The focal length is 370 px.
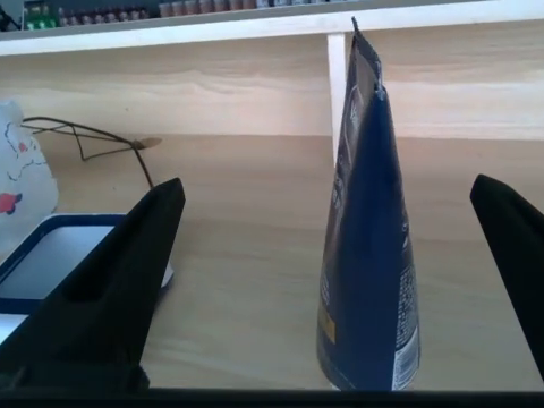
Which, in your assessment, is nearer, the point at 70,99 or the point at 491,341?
the point at 491,341

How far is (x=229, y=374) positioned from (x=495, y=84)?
1.370ft

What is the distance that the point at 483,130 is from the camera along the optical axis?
0.450 metres

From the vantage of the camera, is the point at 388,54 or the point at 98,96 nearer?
the point at 388,54

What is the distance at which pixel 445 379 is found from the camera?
8.75 inches

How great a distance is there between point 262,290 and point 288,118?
12.68 inches

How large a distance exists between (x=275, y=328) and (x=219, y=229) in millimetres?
149

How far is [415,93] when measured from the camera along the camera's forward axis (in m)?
0.453

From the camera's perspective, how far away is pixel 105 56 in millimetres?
618

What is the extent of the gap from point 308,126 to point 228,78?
13.9 cm

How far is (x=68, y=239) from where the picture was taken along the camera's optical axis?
29.8 cm

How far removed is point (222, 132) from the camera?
0.621 m

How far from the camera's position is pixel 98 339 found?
73 millimetres

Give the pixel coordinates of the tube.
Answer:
[367, 261]

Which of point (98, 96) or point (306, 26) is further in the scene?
point (98, 96)

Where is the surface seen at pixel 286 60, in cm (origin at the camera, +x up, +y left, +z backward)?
(19.7, -2.1, -51.3)

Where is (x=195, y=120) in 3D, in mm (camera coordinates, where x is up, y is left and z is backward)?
(137, 124, -628)

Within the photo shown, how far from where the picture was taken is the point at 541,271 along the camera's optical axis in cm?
8.1
